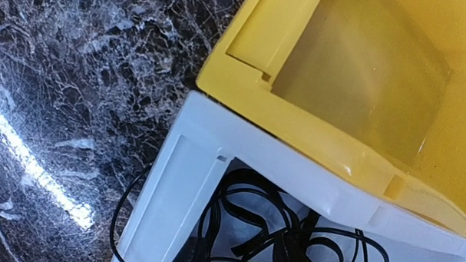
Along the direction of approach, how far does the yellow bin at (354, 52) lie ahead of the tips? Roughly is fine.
Roughly 8 cm.

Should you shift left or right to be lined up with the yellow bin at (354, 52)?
Right.

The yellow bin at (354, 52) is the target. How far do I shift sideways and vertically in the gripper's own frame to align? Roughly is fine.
Right 7 cm; up 6 cm.

